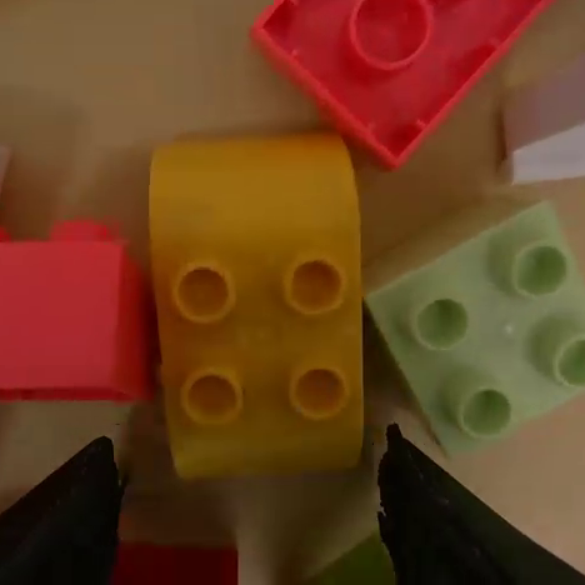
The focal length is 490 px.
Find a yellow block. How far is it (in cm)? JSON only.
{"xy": [264, 310], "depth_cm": 7.4}
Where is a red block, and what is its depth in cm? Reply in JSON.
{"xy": [9, 320], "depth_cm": 6.6}
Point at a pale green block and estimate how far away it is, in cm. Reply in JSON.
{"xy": [496, 323], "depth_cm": 7.6}
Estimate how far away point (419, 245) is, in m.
0.087
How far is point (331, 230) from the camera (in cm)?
7.3
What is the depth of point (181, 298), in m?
0.074
